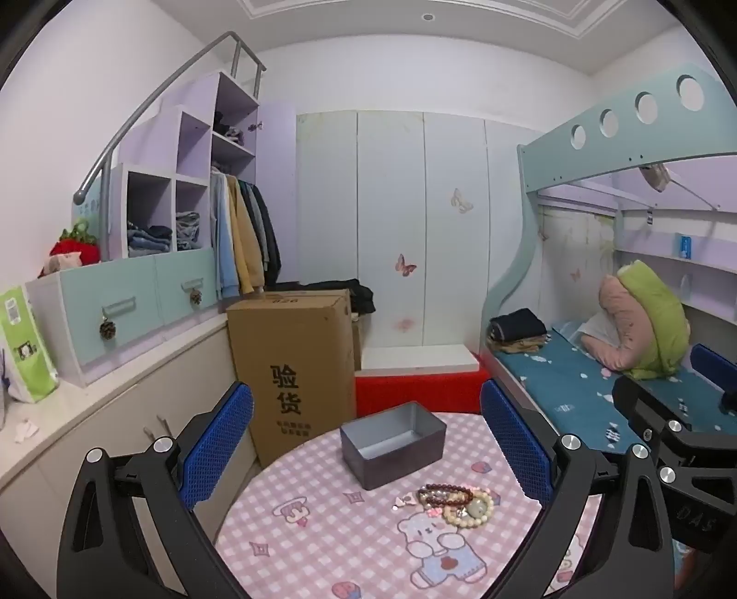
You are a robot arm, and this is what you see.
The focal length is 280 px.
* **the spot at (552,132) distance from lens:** 1.01 m.
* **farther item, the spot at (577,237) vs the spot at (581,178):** The spot at (577,237).
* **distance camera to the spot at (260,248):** 1.36 m.
